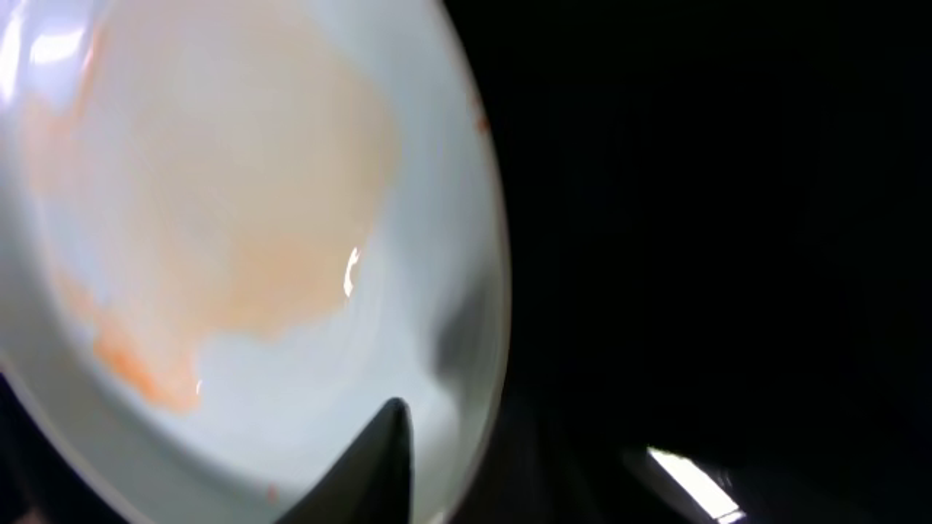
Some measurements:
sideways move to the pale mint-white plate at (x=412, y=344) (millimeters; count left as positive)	12
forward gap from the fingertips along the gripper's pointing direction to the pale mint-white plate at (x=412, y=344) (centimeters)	2.2
